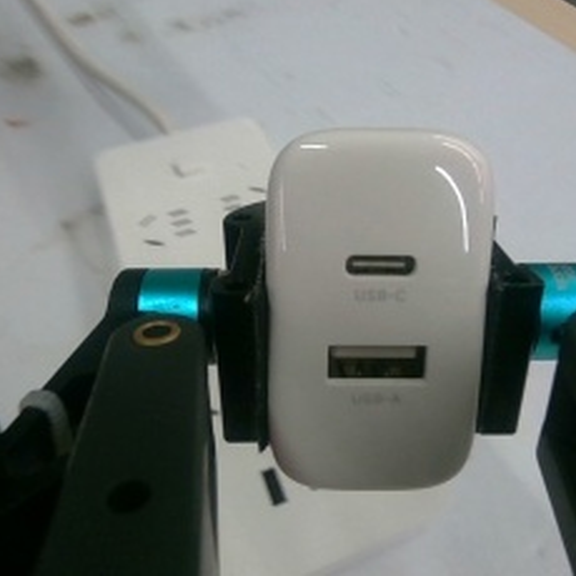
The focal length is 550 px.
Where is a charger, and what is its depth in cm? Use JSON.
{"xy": [379, 314], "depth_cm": 8.7}
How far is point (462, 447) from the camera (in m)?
0.091
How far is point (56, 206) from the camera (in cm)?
29.0
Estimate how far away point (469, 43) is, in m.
0.396
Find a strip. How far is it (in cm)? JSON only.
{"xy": [181, 189], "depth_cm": 26.1}
